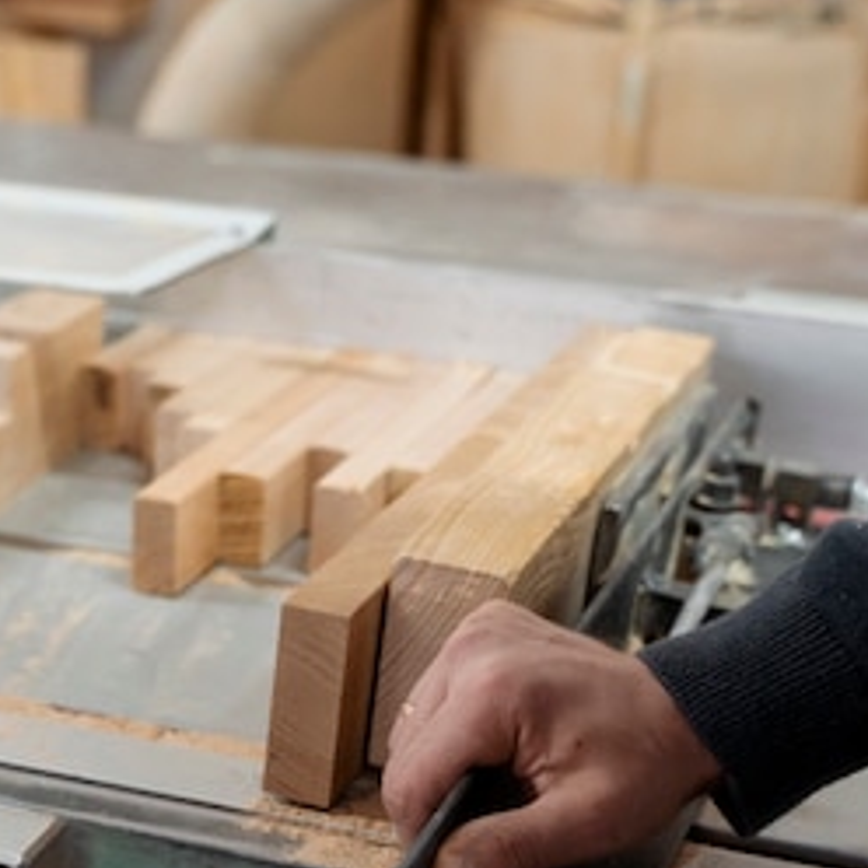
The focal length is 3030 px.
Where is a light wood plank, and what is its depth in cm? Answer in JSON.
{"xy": [355, 624], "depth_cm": 120.9}
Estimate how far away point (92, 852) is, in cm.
121.0
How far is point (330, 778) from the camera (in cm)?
122.2
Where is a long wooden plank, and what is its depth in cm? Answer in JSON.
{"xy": [533, 505], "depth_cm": 129.4}
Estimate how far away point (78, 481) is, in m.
1.552
